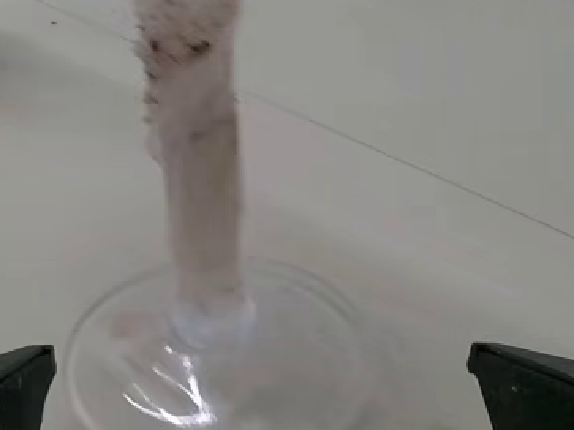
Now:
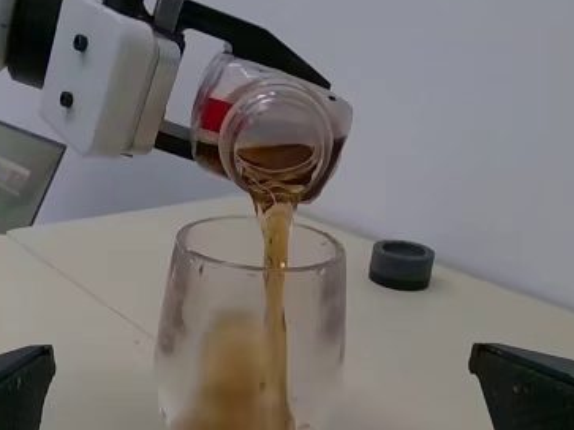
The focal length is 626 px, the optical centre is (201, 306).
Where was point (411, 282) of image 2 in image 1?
out of view
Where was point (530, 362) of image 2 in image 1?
on the gripper
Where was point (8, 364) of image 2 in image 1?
on the gripper
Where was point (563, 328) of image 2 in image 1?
out of view
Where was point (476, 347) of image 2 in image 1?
on the gripper
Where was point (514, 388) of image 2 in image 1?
on the gripper
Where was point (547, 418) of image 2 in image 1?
on the gripper
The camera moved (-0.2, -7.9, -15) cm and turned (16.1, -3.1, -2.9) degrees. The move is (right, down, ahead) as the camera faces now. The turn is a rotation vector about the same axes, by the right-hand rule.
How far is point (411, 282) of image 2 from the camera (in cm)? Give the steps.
Same point in image 1: out of view, so can't triangulate
Depth by eye ≈ 62.0 cm
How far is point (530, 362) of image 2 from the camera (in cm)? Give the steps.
Same point in image 1: it moves with the camera, so can't triangulate
Depth by eye ≈ 8.7 cm
